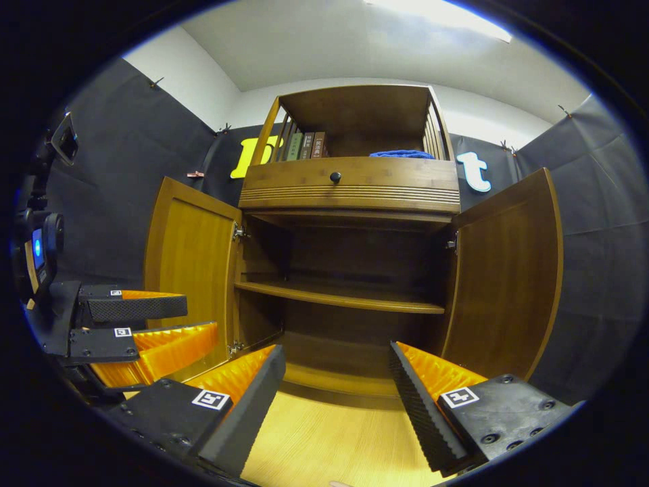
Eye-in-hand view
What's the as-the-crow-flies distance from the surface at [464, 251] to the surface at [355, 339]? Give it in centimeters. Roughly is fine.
around 60 cm
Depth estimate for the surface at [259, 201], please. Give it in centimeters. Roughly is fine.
around 54 cm
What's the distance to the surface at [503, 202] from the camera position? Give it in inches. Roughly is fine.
around 9 in
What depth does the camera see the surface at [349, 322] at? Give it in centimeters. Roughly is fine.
around 78 cm
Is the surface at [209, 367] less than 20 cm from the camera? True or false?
false
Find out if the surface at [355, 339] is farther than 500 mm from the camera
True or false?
true
